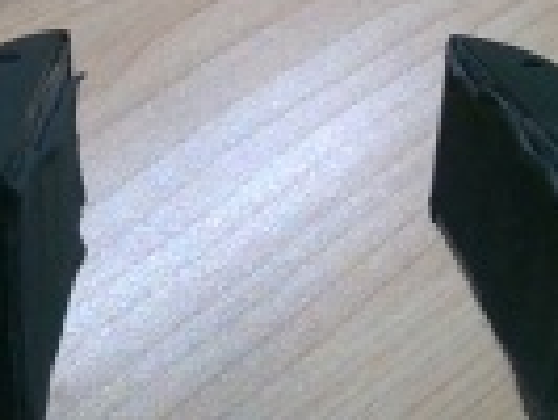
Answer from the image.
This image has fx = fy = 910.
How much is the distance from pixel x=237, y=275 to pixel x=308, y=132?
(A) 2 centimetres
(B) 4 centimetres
B
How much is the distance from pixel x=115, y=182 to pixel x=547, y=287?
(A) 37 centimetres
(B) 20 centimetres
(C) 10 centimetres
C
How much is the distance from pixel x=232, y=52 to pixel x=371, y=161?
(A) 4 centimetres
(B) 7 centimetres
A
